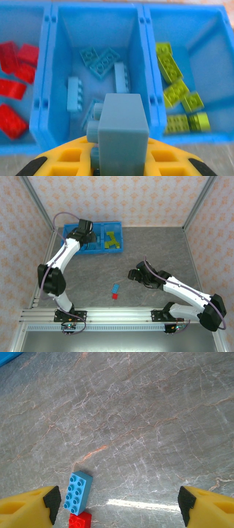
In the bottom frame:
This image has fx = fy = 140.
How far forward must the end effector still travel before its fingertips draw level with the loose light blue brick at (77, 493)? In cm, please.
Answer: 10.0 cm.
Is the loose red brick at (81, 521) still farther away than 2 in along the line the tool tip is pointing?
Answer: Yep.
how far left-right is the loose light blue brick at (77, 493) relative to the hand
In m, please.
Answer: Left: 0.066 m.
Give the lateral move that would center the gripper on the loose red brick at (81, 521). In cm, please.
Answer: Left: 6.1 cm.
